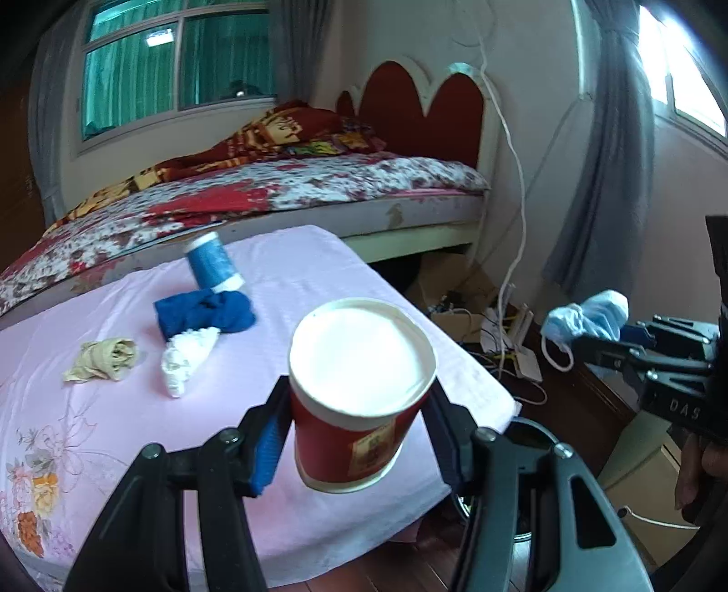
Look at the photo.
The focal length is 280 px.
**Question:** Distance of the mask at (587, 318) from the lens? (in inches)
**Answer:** It's 5.4 in away.

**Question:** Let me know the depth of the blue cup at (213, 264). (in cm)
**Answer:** The depth is 32.7 cm.

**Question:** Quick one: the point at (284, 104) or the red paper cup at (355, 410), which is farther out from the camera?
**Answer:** The more distant is the point at (284, 104).

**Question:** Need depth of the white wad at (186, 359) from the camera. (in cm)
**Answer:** Depth: 23.9 cm.

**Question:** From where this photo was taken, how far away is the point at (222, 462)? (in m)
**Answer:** That's 0.061 m.

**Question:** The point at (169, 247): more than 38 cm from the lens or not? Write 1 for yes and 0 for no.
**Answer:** 1

